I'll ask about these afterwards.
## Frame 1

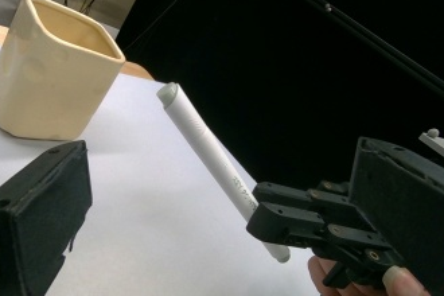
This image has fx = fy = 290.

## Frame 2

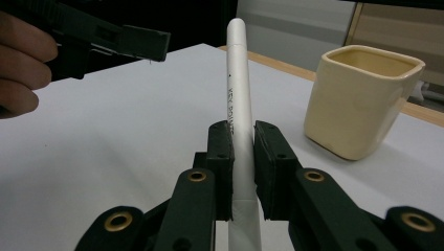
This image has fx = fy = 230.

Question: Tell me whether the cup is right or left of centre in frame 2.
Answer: Right.

